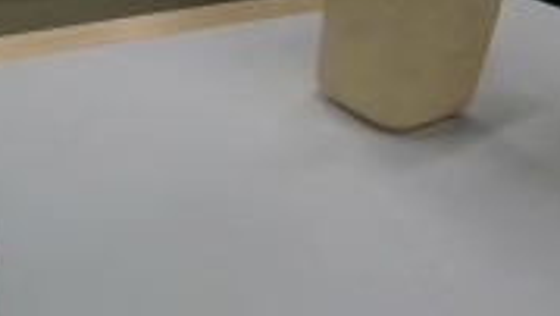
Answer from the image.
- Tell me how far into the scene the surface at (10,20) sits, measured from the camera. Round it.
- 156 cm
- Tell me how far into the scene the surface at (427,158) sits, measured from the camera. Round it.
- 39 cm
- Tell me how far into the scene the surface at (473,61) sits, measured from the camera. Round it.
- 41 cm
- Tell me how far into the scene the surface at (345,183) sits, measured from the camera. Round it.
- 35 cm
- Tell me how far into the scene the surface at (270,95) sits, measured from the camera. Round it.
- 43 cm
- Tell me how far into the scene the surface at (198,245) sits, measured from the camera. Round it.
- 29 cm
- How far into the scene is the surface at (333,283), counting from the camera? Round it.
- 28 cm
